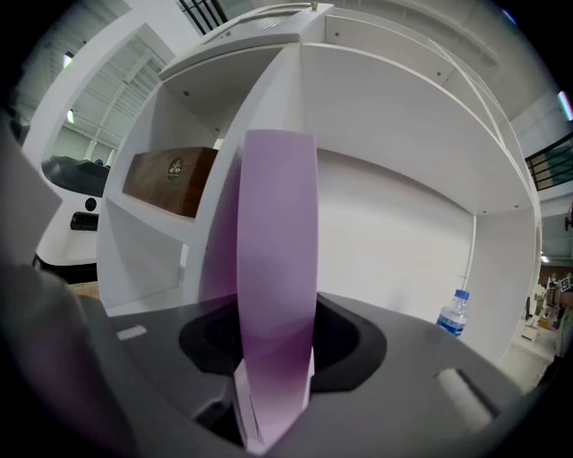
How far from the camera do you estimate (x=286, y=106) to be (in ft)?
0.413

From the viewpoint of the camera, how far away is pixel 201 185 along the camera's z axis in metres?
0.125

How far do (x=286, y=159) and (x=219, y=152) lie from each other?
0.046 m

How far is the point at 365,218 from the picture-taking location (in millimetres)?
325

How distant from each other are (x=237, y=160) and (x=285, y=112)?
0.105 metres

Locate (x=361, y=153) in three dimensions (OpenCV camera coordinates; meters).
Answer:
(0.186, -0.181, 0.287)

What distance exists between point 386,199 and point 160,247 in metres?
0.597

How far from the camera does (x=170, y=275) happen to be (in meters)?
0.297

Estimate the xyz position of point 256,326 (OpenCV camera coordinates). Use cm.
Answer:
(-1.8, 6.0, 6.9)

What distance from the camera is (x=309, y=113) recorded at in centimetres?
21.5

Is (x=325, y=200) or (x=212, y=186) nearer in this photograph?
(x=212, y=186)

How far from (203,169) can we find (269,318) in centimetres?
14.6

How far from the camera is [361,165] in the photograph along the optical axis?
332mm

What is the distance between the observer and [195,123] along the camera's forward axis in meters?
0.254

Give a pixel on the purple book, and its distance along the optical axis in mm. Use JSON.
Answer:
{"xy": [277, 267], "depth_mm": 71}

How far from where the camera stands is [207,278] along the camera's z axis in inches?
3.20

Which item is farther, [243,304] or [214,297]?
[214,297]

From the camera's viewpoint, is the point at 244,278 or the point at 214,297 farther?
the point at 214,297
